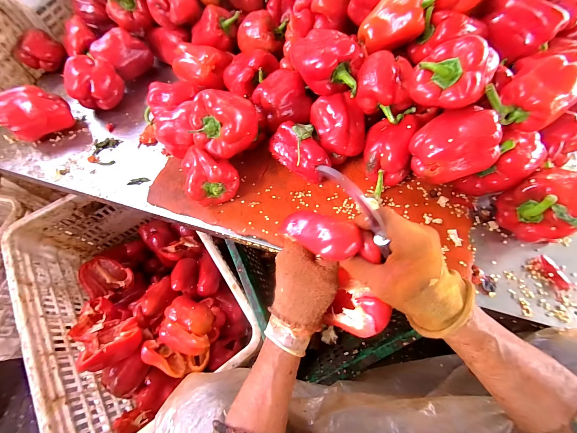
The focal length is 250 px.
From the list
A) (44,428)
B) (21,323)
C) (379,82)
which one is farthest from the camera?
(21,323)

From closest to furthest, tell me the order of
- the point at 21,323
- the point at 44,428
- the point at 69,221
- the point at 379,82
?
the point at 379,82
the point at 44,428
the point at 21,323
the point at 69,221

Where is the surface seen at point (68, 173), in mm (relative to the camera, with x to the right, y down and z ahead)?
(-410, -80, 462)

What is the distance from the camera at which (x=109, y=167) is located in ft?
1.542

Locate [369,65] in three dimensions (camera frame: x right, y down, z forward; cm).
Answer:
(11.8, -22.0, 36.2)

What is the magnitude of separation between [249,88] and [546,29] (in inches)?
18.53

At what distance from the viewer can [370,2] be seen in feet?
1.344

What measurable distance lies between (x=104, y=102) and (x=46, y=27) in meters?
0.292

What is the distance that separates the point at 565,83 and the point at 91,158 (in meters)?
0.738

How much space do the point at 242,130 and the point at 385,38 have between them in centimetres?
26.2

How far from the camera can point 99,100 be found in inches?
19.56

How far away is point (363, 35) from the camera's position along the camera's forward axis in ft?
1.312

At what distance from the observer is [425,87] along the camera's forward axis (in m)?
0.329

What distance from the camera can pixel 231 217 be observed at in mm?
412

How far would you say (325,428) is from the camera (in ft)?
0.948

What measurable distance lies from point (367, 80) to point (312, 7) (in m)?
0.203

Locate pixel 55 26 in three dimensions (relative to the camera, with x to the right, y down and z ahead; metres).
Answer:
(-0.558, -0.457, 0.597)

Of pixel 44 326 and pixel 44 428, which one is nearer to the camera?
pixel 44 428

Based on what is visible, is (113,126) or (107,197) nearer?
(107,197)

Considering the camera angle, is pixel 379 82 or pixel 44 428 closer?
pixel 379 82

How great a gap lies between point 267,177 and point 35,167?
0.443m

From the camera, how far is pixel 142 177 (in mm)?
469

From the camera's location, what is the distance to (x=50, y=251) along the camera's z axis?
0.596 metres
